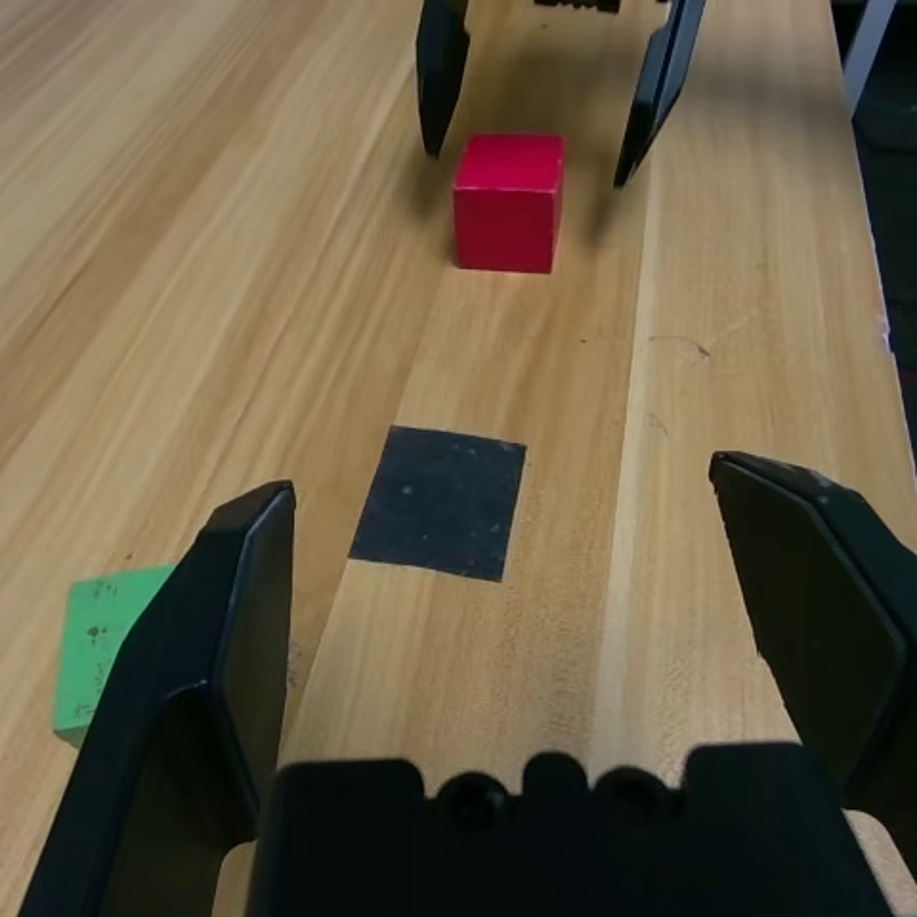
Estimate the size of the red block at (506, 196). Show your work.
Physical size: about 5.5 cm
Endpoints: (502, 271), (511, 135)
Apparent size = sqrt((511 - 502)^2 + (271 - 135)^2) = 136 px
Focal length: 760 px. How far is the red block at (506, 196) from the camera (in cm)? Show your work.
Depth = focal length * physical size / apparent size = 760 * 5.5 / 136 = 30.7 cm
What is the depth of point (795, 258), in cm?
30.9
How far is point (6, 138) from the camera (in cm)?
41.8
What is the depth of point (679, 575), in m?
0.227
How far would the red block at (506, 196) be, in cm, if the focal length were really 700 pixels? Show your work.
Depth = focal length * physical size / apparent size = 700 * 5.5 / 136 = 28.3 cm
